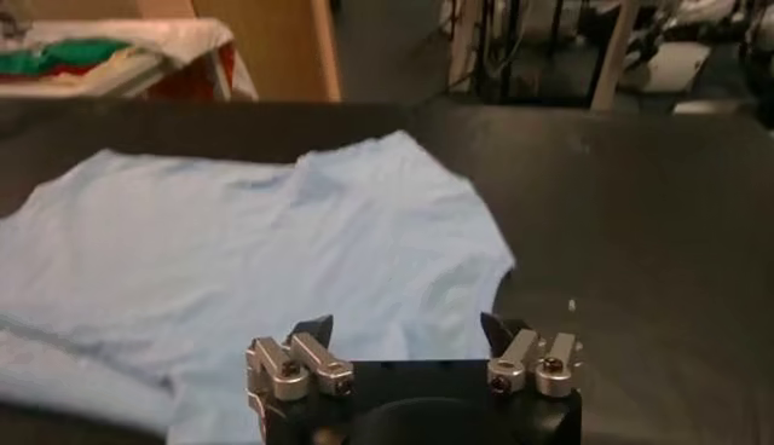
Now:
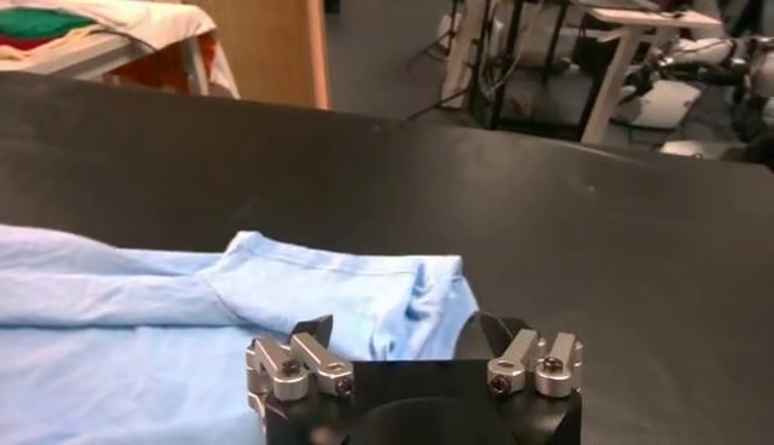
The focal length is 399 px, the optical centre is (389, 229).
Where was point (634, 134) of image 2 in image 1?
[644, 101]
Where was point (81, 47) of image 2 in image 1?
[123, 69]
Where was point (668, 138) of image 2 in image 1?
[678, 101]
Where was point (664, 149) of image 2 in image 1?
[675, 111]
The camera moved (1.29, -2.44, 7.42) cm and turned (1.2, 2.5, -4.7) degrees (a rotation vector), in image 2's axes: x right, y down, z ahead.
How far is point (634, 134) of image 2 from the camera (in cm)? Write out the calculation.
Match in image 1: (644, 101)
Lens distortion: small
With the camera's turn undone = (644, 101) rotated by (-1.2, -2.5, 4.7) degrees = (628, 133)
Disparity in x = 628 - 634 = -6 px, too small to triangulate
Depth ≈ 243.5 cm
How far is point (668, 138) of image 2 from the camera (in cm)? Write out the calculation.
Match in image 1: (678, 101)
Lens distortion: small
With the camera's turn undone = (678, 101) rotated by (-1.2, -2.5, 4.7) degrees = (659, 136)
Disparity in x = 659 - 668 = -9 px, too small to triangulate
Depth ≈ 240.3 cm
